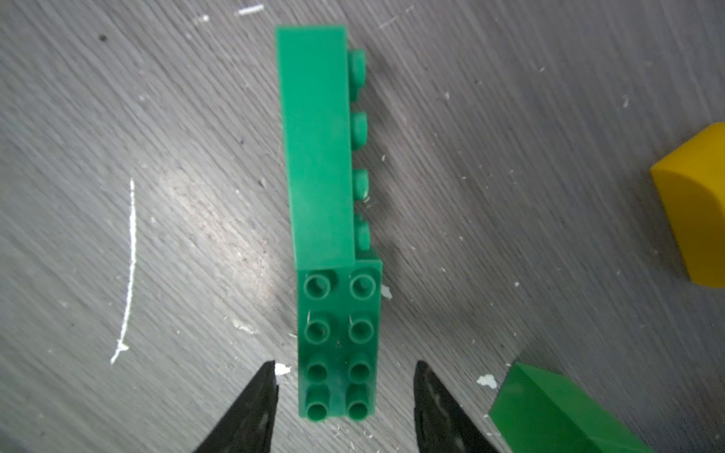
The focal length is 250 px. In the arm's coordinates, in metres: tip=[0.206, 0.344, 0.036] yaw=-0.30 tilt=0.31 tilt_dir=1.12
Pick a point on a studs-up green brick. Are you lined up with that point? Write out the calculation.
Studs-up green brick: at (339, 341)
Spot straight below the gripper: (352, 373)
Offset right in the image ≈ -0.004 m
Offset up in the image ≈ 0.013 m
Image right, in the arm's axes = (cos(yaw), sin(yaw)) = (cos(-0.30), sin(-0.30)) = (0.955, -0.296)
Image up, in the arm's axes = (-sin(yaw), cos(yaw)) = (0.296, 0.955)
Move = offset right × image right + offset up × image up = -0.004 × (0.955, -0.296) + 0.013 × (0.296, 0.955) = (0.000, 0.014) m
Goal = tip + move = (0.206, 0.344) + (0.000, 0.014) = (0.206, 0.358) m
Length of the move = √(0.000² + 0.014²) = 0.014 m
Lined up (within 0.02 m)? 0.014 < 0.02, so yes
